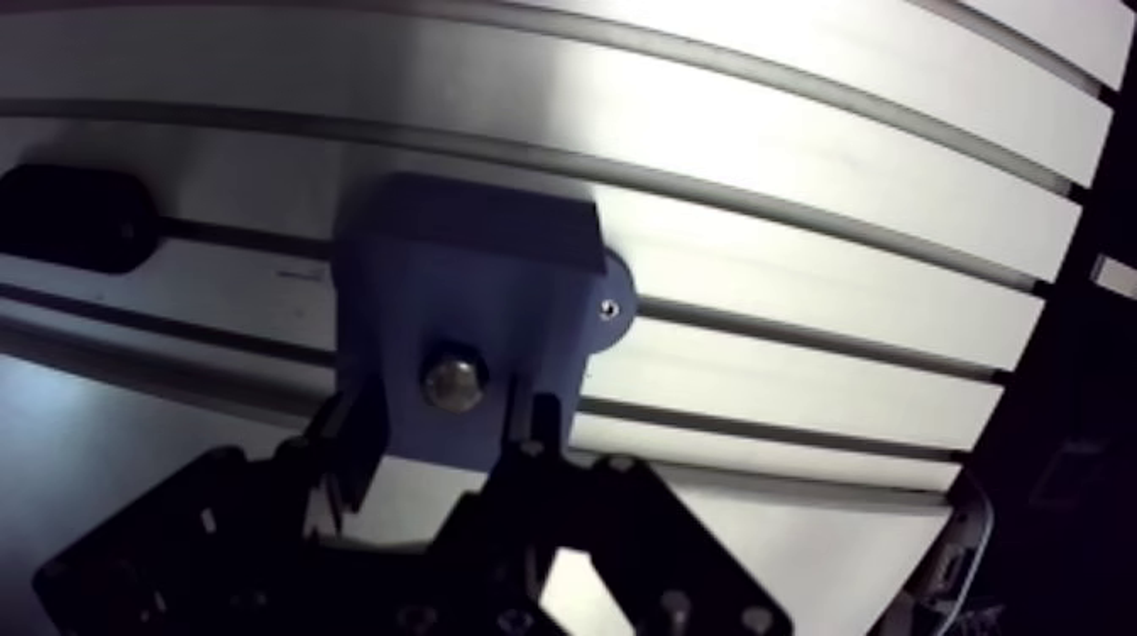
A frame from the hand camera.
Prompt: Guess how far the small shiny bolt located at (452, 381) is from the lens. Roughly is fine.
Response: 0.18 m

